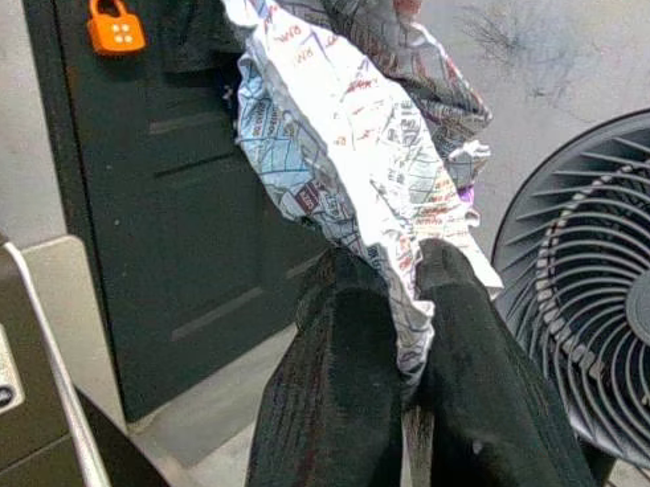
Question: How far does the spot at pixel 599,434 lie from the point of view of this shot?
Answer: The distance from the camera to the spot at pixel 599,434 is 40.3 centimeters.

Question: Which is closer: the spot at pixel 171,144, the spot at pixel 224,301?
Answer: Of the spot at pixel 171,144 and the spot at pixel 224,301, the lower depth value goes to the spot at pixel 171,144.

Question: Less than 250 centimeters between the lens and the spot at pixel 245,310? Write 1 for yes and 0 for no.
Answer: 1

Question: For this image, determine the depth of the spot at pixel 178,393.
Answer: The distance from the camera to the spot at pixel 178,393 is 110.9 centimeters.

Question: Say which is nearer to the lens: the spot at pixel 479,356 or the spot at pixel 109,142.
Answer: Comparing the spot at pixel 479,356 with the spot at pixel 109,142, the nearer to the camera is the spot at pixel 479,356.

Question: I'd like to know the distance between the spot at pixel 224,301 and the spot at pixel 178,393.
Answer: The vector from the spot at pixel 224,301 to the spot at pixel 178,393 has a length of 20.6 centimeters.

